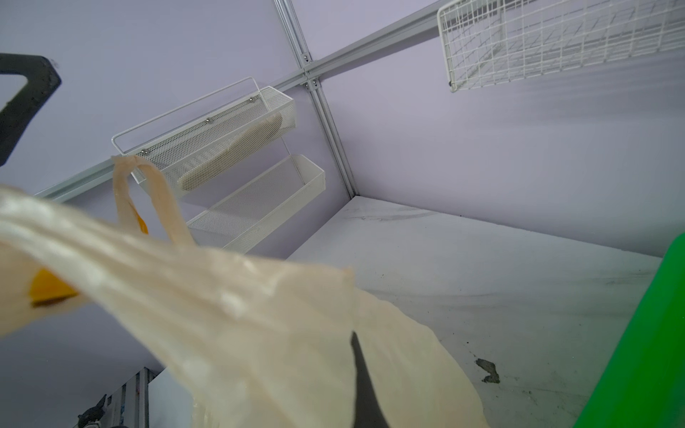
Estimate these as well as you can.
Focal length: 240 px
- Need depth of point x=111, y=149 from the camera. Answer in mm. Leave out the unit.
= 469
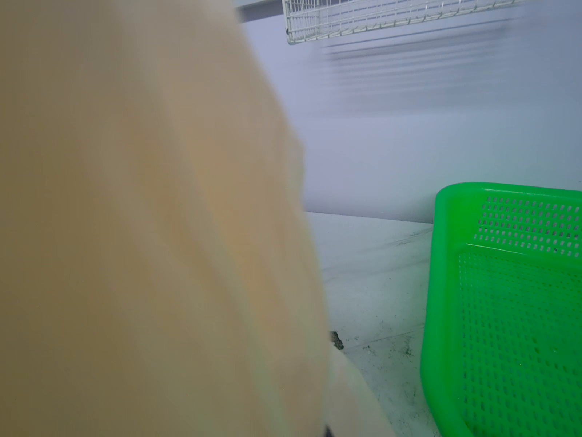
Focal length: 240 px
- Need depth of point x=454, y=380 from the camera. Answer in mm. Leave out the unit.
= 272
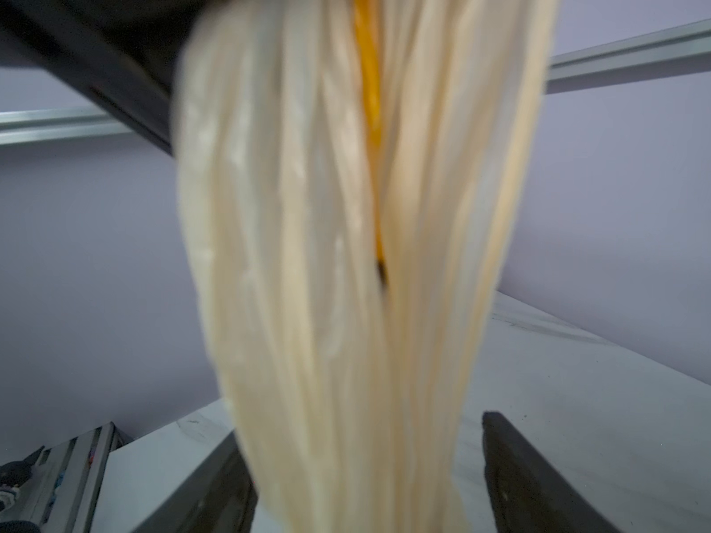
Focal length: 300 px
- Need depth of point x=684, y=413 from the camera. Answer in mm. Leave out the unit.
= 349
